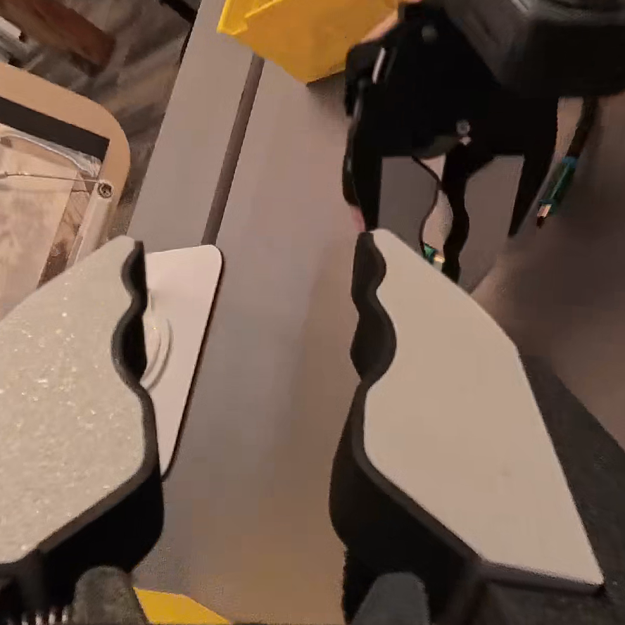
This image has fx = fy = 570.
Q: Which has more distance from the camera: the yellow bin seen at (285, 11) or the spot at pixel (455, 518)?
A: the yellow bin seen at (285, 11)
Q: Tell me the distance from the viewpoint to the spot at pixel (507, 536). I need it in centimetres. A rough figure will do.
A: 7 cm
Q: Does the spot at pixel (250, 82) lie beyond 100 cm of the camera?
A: no
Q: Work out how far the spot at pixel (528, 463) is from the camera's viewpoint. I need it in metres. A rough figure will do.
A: 0.08 m
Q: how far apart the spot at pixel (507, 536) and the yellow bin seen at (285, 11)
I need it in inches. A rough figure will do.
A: 18 in
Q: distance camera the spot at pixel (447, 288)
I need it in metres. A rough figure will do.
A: 0.11 m
